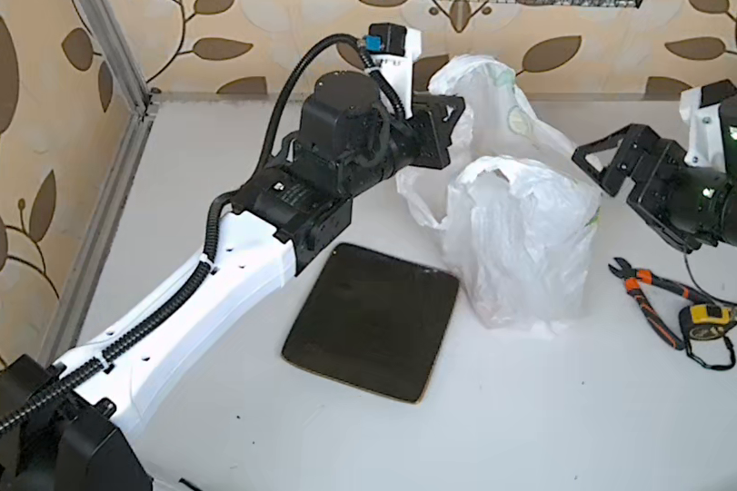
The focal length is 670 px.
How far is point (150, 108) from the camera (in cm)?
125.8
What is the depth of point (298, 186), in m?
0.573
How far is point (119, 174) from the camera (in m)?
1.188
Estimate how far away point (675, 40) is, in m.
1.145
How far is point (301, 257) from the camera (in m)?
0.547
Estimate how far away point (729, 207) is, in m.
0.523
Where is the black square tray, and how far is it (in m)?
(379, 321), 0.932 m
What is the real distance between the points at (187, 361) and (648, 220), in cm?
40.3
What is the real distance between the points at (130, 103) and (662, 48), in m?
0.979
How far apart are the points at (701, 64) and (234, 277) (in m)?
0.978
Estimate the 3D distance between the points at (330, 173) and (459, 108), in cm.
20.9
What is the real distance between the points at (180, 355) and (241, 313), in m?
0.060
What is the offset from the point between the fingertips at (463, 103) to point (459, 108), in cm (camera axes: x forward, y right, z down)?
-1.1, -0.5, 0.6
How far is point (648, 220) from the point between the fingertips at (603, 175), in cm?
8.4
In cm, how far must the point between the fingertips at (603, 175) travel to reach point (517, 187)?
8.7
